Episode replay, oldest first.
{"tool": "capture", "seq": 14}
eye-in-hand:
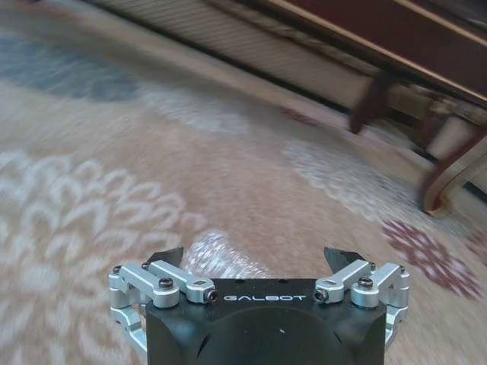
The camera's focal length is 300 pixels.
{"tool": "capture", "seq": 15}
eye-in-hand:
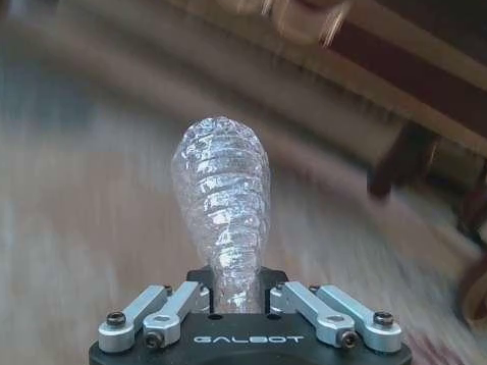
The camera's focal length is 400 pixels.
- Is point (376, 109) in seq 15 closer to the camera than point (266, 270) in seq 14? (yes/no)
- no
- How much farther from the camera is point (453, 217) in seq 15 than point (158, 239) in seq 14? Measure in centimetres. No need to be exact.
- 154 cm
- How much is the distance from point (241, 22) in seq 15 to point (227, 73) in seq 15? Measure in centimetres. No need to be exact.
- 114 cm
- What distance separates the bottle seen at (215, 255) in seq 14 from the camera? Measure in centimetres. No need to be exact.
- 38 cm
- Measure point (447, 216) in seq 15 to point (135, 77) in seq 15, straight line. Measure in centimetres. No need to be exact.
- 150 cm
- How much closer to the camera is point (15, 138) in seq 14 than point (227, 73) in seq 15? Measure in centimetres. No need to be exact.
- 135 cm
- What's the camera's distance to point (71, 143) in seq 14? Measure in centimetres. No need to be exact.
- 47 cm
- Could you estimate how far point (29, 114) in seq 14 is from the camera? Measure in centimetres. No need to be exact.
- 49 cm
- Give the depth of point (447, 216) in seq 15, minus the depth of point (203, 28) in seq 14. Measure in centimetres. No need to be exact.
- 25 cm
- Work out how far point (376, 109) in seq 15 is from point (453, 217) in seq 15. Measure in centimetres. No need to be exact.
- 63 cm
